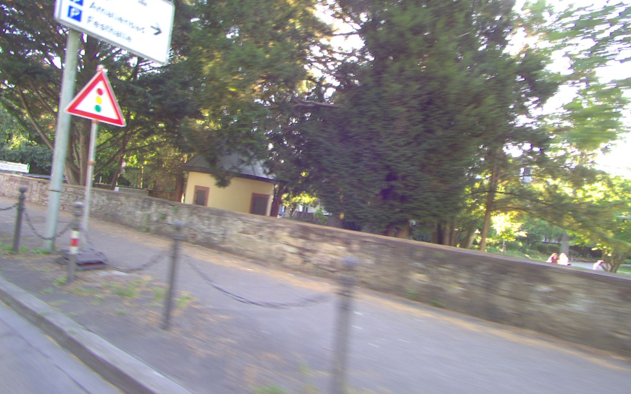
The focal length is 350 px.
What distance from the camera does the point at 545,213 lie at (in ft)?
44.1

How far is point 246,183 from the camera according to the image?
1480 cm

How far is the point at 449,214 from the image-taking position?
8.60m

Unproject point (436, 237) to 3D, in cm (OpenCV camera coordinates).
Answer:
(584, 189, 1648)

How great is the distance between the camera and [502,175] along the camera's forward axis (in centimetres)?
1515

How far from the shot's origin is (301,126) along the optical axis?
10.5 metres

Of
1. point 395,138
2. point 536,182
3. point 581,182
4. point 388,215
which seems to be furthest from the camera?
point 536,182

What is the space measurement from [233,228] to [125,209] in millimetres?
4402

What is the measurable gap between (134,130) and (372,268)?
456 inches

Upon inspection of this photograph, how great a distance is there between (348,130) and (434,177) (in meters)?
2.41

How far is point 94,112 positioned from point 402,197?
284 inches

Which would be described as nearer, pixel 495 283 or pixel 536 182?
pixel 495 283

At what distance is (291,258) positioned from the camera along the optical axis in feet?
21.6

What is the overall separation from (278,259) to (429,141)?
4.52 meters

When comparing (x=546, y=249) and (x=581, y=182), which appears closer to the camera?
(x=581, y=182)

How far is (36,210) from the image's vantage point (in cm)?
1152

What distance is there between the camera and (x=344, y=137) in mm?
9424

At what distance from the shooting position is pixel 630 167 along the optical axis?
47043 mm

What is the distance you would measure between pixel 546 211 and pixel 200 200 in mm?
14071

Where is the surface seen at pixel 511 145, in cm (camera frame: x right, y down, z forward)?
(588, -148, 1028)

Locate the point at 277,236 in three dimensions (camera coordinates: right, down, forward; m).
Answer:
(-0.75, 0.75, 6.85)

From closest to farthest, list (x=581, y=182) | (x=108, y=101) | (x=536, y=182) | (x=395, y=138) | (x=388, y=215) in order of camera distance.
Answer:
(x=108, y=101) → (x=395, y=138) → (x=388, y=215) → (x=581, y=182) → (x=536, y=182)

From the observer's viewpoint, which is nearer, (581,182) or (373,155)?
(373,155)
